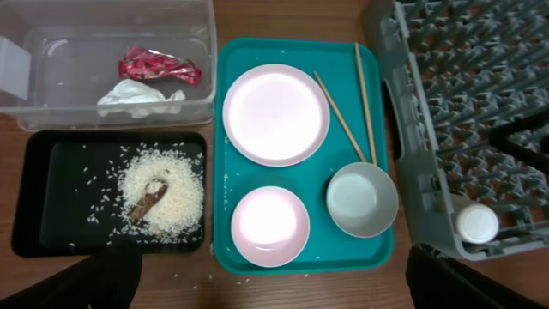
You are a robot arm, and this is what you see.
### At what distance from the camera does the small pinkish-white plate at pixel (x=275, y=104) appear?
About 50.2 centimeters from the camera.

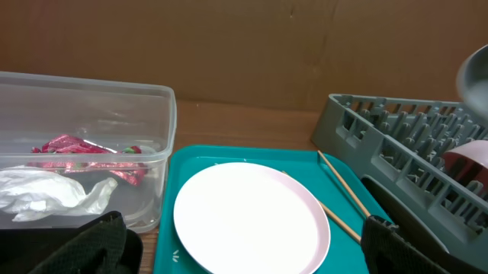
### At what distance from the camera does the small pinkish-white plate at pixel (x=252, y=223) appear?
About 30.2 centimeters from the camera.

